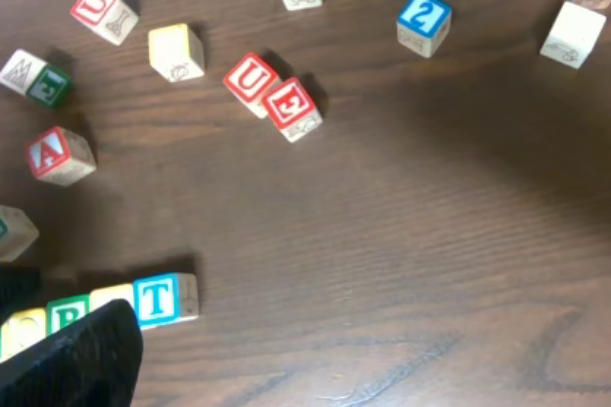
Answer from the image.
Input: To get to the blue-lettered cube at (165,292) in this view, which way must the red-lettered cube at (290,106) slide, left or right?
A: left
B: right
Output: A
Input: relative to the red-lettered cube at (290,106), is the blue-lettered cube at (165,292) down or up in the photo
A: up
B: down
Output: B
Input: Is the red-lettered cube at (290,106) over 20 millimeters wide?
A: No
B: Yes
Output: B
